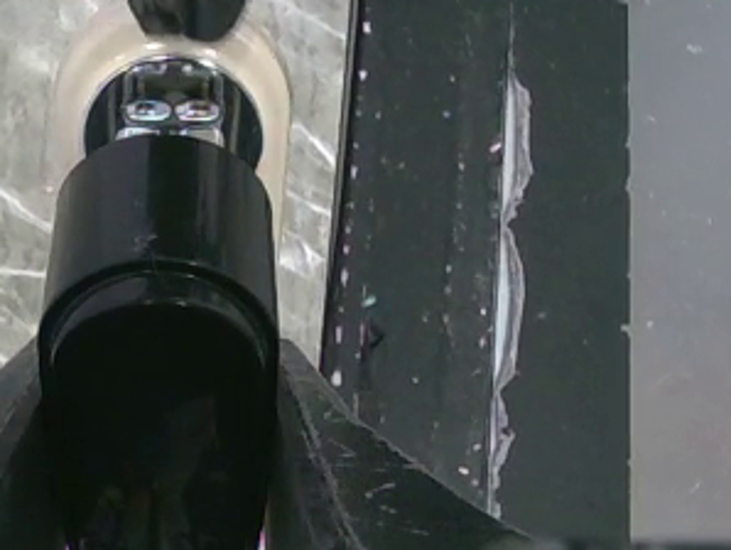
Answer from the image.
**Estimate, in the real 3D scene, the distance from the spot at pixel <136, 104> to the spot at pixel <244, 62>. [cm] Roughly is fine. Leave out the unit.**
2

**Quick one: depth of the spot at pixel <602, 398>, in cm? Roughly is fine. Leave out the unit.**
38

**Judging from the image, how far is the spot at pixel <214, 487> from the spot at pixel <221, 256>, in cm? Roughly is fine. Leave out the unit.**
3

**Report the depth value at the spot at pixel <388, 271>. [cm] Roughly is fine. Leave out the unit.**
37

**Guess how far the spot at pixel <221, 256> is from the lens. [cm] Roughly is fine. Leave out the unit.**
11

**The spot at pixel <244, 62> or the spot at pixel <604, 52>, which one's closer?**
spot at pixel <244, 62>

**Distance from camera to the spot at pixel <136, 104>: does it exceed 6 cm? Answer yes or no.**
yes

